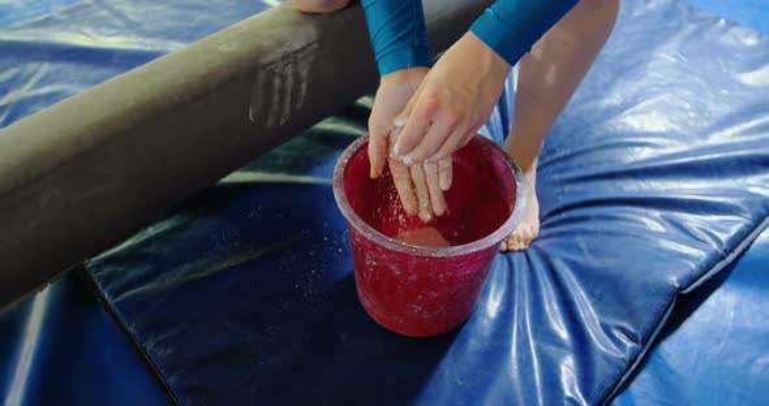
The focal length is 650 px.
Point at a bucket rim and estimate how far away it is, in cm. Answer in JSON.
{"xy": [421, 249], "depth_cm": 77.9}
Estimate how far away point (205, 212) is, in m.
1.10
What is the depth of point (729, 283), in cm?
102.3
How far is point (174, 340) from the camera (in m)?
0.93
